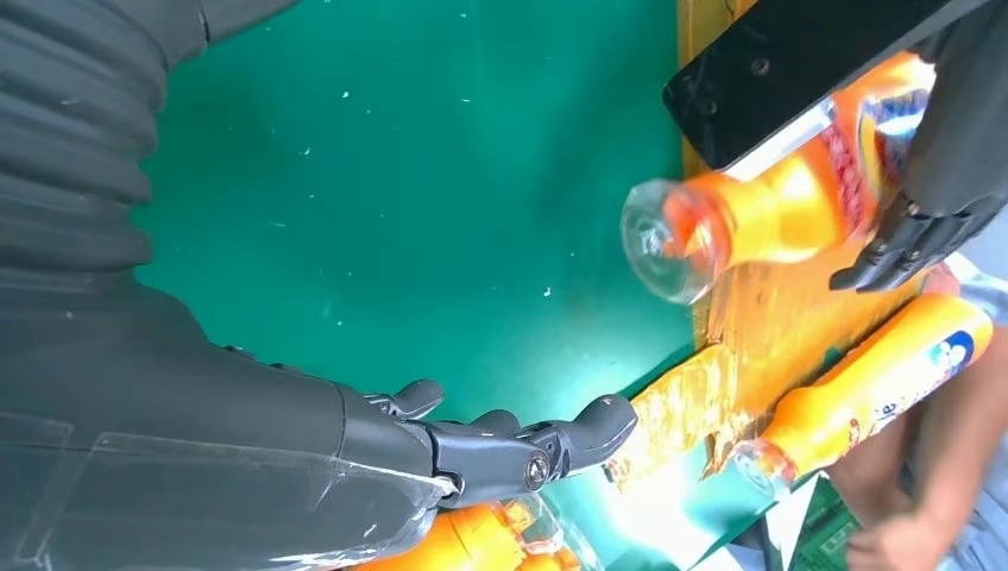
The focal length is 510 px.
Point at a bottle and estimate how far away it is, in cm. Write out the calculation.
Position in the image: (932, 339)
Opposite edges: (747, 476), (976, 306)
Size in pixels = √((976 - 747)² + (476 - 306)²) = 285 px
Actual size ≈ 28.7 cm
Depth = focal length · actual size / size in pixels = 510 · 28.7 / 285 = 51.4 cm
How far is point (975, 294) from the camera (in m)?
0.51
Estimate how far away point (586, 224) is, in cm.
27.7
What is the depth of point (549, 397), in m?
0.34
